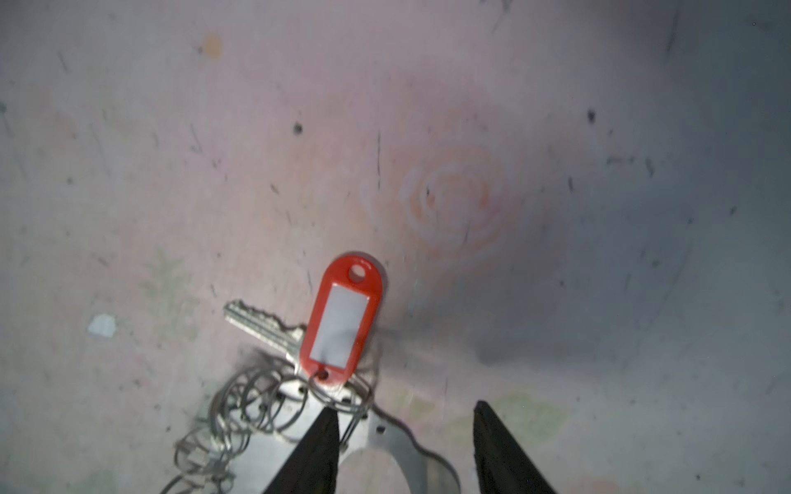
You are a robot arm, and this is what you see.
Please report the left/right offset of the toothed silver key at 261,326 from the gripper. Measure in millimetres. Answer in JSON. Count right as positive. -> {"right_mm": -55}
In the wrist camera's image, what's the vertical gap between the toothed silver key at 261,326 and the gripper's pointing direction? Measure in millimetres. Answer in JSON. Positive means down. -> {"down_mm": -16}
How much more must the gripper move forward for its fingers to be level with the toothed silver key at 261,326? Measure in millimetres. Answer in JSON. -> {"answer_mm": 23}
